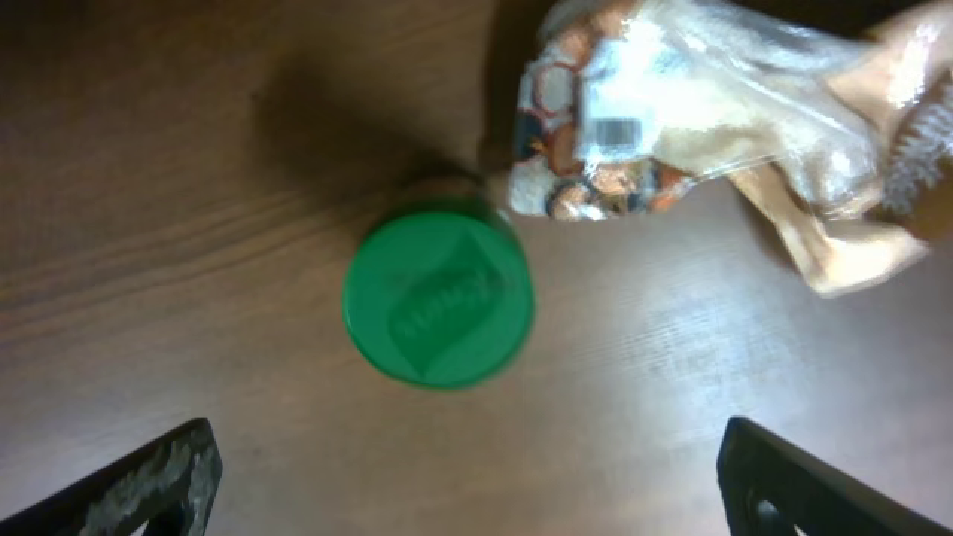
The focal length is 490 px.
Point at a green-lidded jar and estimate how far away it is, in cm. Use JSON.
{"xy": [438, 288], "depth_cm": 16.2}
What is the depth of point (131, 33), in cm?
21.0
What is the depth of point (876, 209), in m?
0.207
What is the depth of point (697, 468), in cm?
29.5
